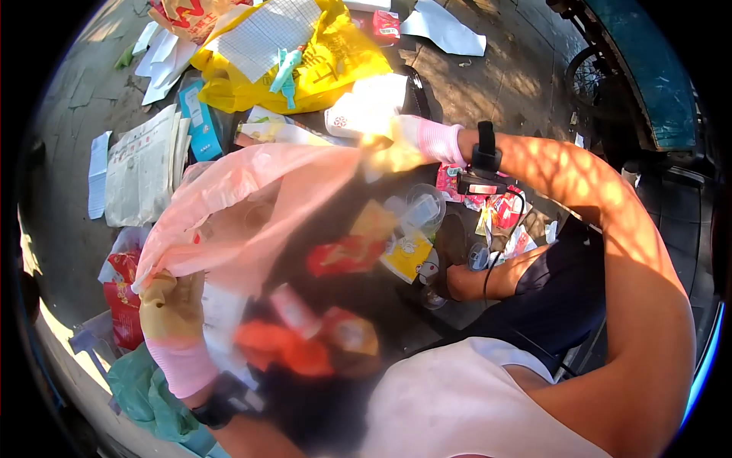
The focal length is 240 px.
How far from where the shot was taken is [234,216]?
16.31 inches

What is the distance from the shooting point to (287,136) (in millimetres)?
435

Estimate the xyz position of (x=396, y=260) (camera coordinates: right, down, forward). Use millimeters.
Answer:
(58, 42, 599)

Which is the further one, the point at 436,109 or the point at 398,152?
the point at 436,109

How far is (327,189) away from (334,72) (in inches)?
11.83

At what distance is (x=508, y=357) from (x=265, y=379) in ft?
1.573

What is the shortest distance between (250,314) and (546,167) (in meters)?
0.621

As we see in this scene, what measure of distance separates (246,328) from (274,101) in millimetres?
516

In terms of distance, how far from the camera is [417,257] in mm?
619

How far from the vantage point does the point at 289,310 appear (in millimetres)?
514

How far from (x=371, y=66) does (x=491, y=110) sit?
41.6 centimetres

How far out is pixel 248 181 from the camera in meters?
0.253

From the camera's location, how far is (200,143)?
0.373 metres

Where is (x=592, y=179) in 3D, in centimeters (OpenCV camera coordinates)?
(25.2, -7.4, 17.2)

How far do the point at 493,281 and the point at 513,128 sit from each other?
0.559 meters

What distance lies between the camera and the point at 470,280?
20.67 inches

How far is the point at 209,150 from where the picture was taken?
38.3 centimetres

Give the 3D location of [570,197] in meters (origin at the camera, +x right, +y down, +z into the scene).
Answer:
(0.240, -0.057, 0.207)

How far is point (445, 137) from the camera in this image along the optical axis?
0.840 feet
